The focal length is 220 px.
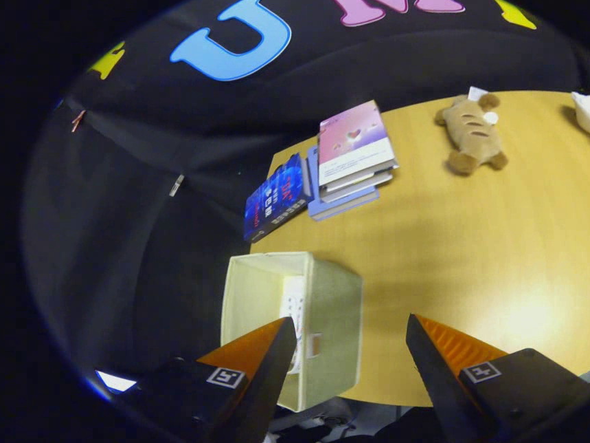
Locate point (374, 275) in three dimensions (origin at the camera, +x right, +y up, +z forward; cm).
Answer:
(14.5, -11.6, 38.8)

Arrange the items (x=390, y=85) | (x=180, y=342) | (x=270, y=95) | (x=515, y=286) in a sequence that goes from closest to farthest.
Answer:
(x=515, y=286), (x=390, y=85), (x=270, y=95), (x=180, y=342)

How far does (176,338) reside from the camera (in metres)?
0.746

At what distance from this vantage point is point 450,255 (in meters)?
0.302

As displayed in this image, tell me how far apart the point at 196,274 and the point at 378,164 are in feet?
2.953

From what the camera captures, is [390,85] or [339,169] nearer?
[339,169]

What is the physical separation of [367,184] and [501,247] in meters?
0.291

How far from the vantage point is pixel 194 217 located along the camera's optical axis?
1.004 metres

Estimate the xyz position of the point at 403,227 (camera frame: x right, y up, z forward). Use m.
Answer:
(0.201, -0.011, 0.385)

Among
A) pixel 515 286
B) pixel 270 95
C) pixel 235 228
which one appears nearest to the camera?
pixel 515 286

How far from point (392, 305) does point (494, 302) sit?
0.179 m

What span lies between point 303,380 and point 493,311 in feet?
0.991

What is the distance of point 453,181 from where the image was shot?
13.53 inches

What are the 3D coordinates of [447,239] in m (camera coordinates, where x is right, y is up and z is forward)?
(0.254, -0.034, 0.316)

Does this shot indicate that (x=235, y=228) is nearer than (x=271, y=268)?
No

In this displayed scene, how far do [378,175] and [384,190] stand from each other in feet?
0.183

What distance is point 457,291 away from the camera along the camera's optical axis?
0.270 metres

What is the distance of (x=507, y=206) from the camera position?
25.1 centimetres

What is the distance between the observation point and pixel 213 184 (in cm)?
105.6

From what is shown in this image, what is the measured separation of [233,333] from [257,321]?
0.068 m

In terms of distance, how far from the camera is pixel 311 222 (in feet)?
1.827

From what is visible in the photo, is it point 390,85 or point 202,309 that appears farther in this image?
point 202,309

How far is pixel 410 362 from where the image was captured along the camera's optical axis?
0.883 ft
